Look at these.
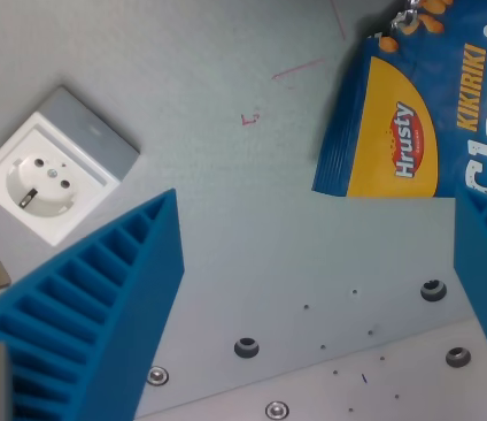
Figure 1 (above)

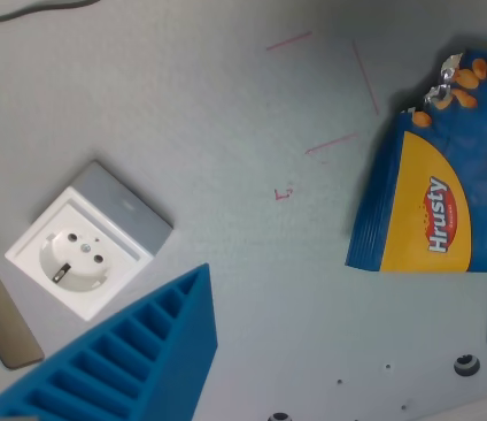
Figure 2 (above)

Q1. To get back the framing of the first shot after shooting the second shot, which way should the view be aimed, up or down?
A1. down

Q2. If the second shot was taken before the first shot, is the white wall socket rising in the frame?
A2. yes

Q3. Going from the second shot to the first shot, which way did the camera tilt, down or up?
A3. down

